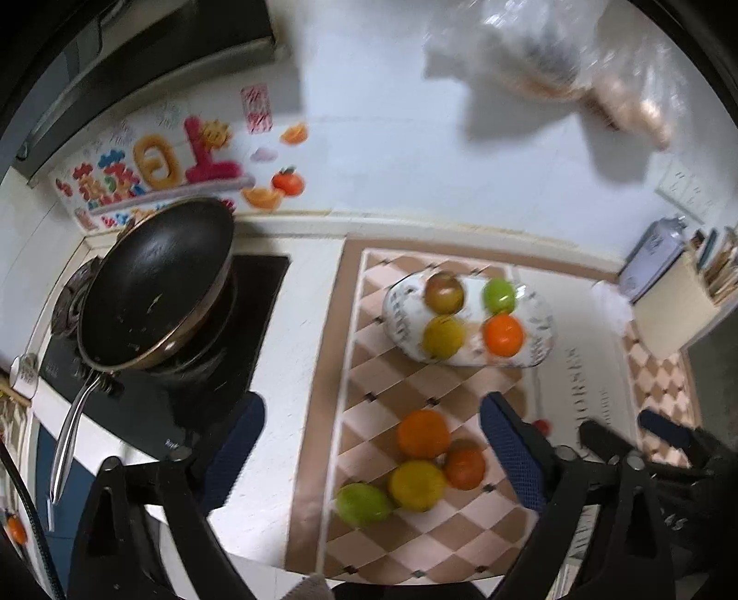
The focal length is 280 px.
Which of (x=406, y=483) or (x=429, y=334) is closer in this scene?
(x=406, y=483)

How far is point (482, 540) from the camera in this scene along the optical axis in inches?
9.96

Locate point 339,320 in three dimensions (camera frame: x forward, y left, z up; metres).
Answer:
(0.431, 0.048, -0.011)

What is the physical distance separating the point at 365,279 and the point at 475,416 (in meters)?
0.278

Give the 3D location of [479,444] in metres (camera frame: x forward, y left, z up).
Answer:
(0.328, -0.145, -0.174)

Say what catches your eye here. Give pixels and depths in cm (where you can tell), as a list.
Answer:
- spray can (650,258)
- brown fruit (443,291): 38.7 cm
- orange (503,334): 35.6 cm
- green fruit (364,504): 25.6 cm
- beige utensil holder (678,304)
- black frying pan (157,286): 38.8 cm

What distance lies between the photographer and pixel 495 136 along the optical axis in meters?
0.333

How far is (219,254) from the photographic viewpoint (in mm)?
370

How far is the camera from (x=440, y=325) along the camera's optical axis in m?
0.361

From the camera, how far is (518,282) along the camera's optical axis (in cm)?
47.6

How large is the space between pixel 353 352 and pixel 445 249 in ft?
0.877

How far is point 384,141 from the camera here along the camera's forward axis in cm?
36.9

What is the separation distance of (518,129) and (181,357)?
57.8 centimetres

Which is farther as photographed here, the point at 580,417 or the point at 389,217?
the point at 389,217

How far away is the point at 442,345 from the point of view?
1.162ft

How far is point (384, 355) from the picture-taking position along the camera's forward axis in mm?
400

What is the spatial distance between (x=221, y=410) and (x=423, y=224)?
1.491 feet

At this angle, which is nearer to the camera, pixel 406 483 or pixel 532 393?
pixel 406 483
